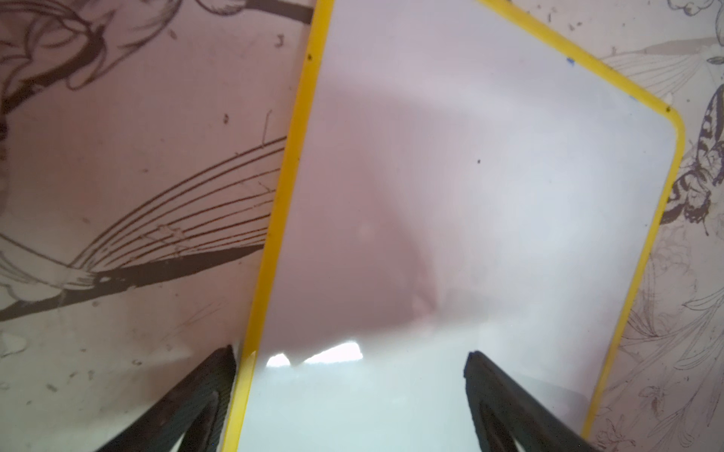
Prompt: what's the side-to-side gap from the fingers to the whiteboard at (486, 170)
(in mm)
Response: 61 mm right

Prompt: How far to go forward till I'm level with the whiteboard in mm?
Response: 49 mm

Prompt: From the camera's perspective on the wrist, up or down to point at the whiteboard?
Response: Up

